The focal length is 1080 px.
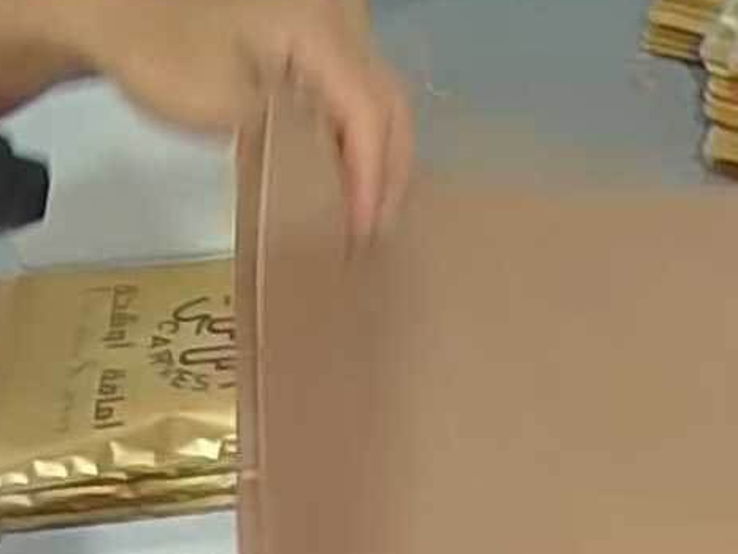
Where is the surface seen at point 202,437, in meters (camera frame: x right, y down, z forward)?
(-0.131, 0.126, 0.904)

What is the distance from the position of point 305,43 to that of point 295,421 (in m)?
0.13

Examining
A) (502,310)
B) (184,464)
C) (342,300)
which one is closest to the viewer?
(342,300)

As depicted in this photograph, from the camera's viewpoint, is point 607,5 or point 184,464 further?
point 184,464

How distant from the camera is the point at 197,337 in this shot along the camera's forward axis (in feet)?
3.14

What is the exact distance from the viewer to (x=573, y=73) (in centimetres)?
68.8

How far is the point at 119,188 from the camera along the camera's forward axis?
1.11 meters

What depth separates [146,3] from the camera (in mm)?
397

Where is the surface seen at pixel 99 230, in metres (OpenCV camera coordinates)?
(-0.269, -0.048, 1.134)

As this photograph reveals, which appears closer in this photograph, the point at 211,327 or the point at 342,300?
the point at 342,300

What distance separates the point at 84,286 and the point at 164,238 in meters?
0.12

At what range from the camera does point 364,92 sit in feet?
1.30

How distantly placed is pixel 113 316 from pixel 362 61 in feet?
2.12

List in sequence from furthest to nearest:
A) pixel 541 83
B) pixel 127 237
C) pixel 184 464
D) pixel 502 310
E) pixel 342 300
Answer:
pixel 127 237 → pixel 184 464 → pixel 541 83 → pixel 502 310 → pixel 342 300

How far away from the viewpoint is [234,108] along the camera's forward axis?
38.9 cm

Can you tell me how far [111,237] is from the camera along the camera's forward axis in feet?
3.72

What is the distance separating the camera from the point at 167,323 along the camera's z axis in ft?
3.19

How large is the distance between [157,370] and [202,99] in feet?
1.88

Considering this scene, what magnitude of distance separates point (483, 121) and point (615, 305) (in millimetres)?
299

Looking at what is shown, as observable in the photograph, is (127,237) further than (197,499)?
Yes

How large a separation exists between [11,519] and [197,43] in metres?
0.64

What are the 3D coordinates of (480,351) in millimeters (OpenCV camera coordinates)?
(44, 29, 423)

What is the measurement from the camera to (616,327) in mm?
428
